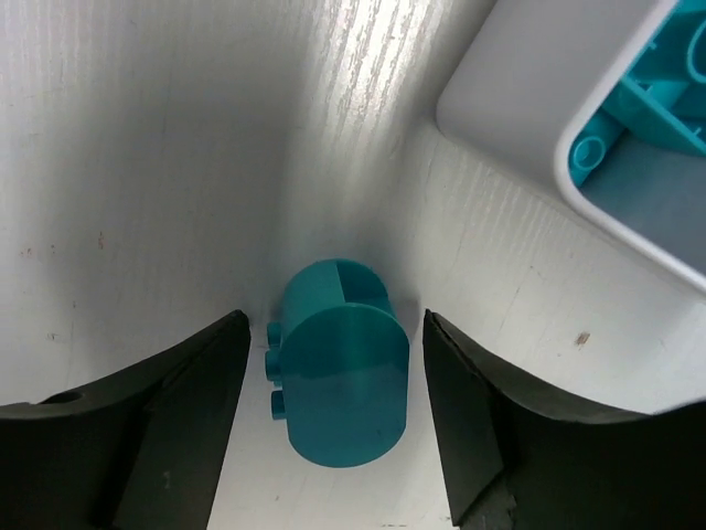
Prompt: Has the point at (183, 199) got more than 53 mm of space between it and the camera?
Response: Yes.

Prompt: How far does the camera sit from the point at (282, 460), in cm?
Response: It's roughly 18.4 cm from the lens.

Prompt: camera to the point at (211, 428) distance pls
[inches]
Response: 4.3 in from the camera.

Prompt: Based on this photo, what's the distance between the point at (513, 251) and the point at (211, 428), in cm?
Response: About 11.4 cm, straight-line.

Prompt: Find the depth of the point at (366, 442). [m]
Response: Somewhere near 0.140 m.

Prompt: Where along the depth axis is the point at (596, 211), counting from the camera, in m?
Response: Maybe 0.067 m.

